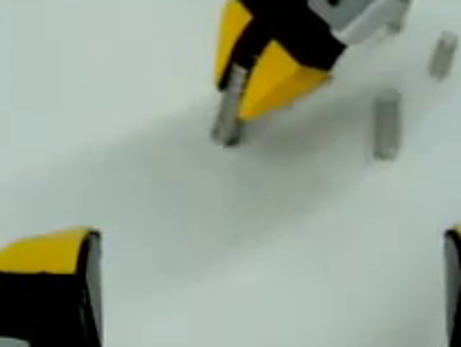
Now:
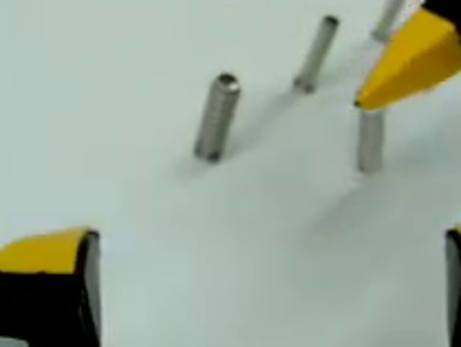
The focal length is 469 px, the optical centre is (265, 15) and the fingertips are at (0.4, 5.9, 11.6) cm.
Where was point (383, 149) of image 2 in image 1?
[395, 136]
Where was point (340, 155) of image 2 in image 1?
[351, 142]
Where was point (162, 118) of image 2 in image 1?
[171, 108]
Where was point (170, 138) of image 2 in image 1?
[177, 128]
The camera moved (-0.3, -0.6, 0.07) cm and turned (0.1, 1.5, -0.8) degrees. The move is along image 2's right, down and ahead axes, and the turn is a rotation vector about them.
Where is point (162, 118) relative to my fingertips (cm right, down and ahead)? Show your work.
Same point in image 1: (171, 108)
Lens distortion: too large to triangulate
Depth ≈ 26.6 cm
Right of the camera ≈ -6.1 cm
Down from the camera ≈ 6.0 cm
Offset = (right, down, depth) - fingertips = (-6.1, 6.0, 26.6) - (0.4, 5.9, 11.6) = (-6.5, 0.1, 15.0) cm
Between the fingers? no
